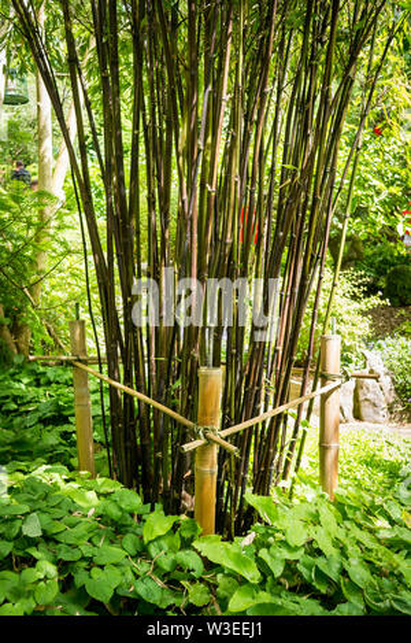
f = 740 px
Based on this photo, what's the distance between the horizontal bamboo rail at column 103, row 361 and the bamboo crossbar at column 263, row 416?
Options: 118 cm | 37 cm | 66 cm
118 cm
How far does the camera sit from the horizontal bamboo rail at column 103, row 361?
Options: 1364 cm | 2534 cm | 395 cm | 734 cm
395 cm
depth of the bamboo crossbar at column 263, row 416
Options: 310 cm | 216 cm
310 cm
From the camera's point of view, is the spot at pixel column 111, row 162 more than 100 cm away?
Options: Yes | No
Yes
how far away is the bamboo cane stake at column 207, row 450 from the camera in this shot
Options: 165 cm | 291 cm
291 cm
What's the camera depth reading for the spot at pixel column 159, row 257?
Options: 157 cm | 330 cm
330 cm
